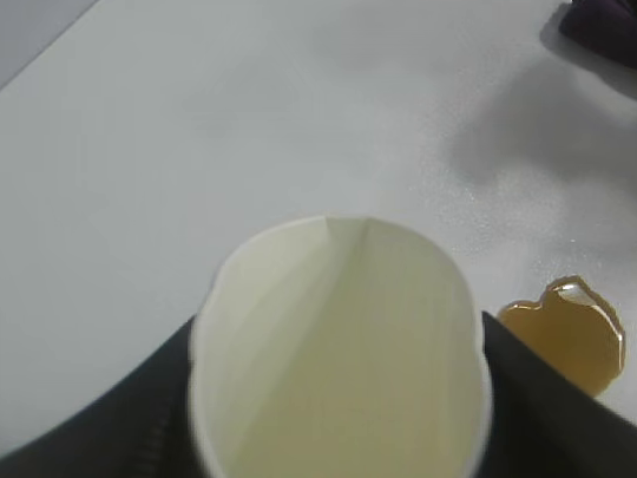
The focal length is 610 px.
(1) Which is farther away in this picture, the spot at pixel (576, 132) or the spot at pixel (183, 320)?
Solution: Farther: the spot at pixel (576, 132)
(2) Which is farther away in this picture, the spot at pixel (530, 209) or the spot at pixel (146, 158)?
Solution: Farther: the spot at pixel (530, 209)
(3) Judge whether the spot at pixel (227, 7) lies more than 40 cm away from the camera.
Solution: no
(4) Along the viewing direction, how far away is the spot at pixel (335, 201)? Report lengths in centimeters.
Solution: 30.5 cm, roughly.
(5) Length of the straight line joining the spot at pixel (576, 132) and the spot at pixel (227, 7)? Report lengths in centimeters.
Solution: The distance is about 20.8 cm.
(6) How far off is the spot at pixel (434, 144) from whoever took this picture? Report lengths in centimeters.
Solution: That's 32.4 cm.
